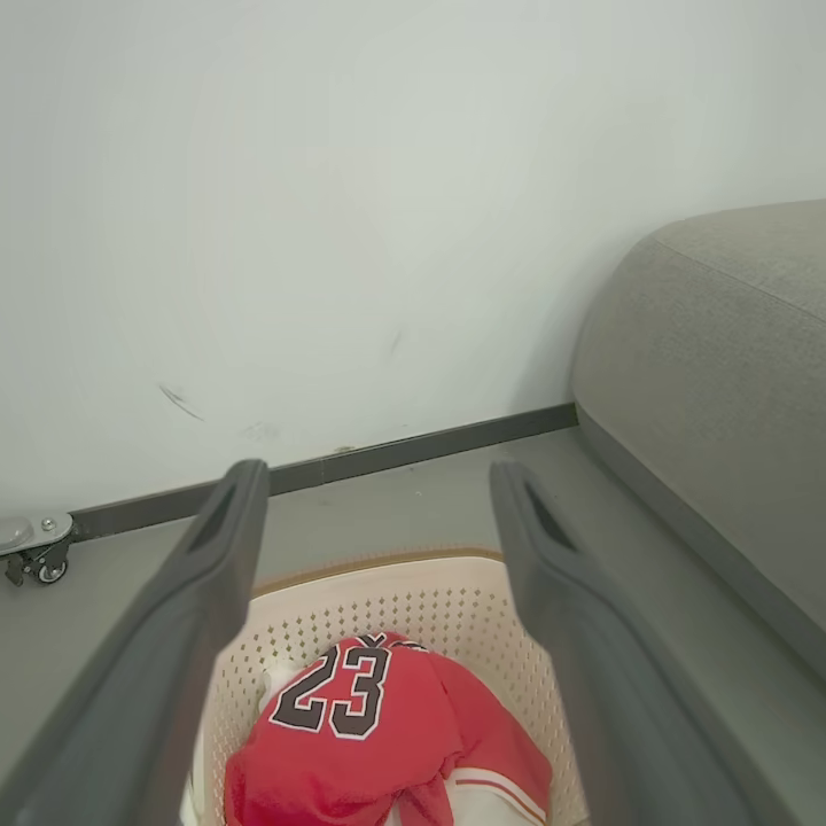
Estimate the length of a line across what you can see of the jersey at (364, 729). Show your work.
Actual size ≈ 21.5 cm
Edge pixels: (252, 729), (522, 729)
Size in pixels = 522 - 252 = 270 px
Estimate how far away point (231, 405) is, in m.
0.651
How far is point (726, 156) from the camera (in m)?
0.662
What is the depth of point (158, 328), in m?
0.571
